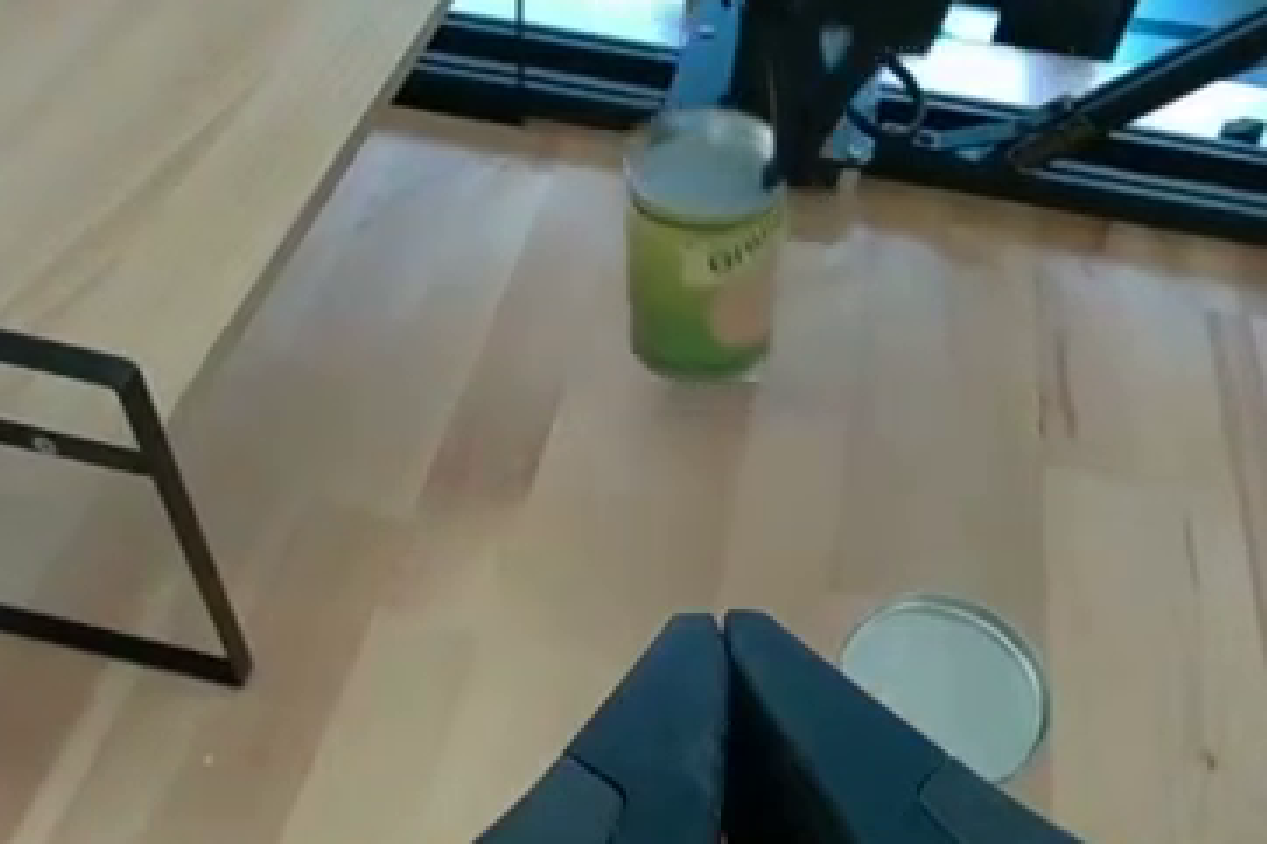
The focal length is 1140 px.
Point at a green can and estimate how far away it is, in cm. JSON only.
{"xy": [708, 218], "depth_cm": 47.1}
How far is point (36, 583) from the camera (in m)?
0.48
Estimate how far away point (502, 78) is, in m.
0.71
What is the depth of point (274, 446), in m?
0.53
